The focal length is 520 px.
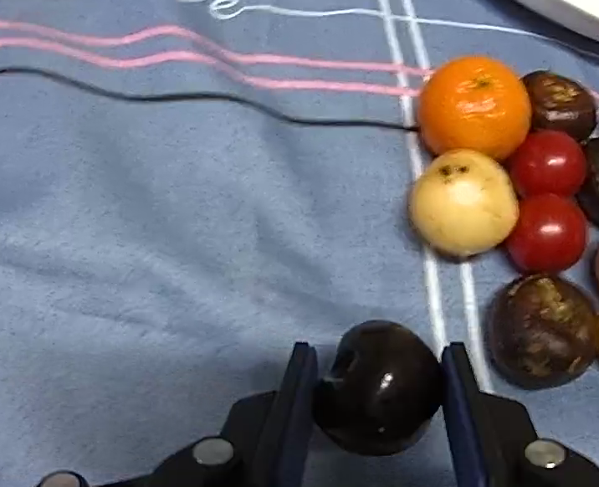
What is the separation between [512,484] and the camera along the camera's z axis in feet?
0.234

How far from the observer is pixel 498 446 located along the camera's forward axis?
0.079 m

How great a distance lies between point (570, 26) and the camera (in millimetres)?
233

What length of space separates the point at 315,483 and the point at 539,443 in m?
0.085

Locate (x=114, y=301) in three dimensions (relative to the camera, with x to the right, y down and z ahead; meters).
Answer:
(-0.061, 0.019, 0.160)

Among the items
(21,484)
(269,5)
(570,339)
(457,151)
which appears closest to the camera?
(21,484)

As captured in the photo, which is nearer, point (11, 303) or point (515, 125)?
point (11, 303)

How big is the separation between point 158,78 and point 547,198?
16.4cm

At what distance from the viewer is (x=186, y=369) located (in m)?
0.155

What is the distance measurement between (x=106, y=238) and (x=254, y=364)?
64 millimetres

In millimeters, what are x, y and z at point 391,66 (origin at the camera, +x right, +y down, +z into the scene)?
(41, -82, 225)

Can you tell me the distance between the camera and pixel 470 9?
25.0 centimetres

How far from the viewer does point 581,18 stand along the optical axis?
0.221 meters

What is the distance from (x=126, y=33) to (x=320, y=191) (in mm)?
119

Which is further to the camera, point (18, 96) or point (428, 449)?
point (18, 96)

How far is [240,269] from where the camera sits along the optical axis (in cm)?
17.0

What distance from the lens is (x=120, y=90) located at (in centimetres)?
20.0

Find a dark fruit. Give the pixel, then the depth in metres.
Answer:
[377, 402], 0.104 metres
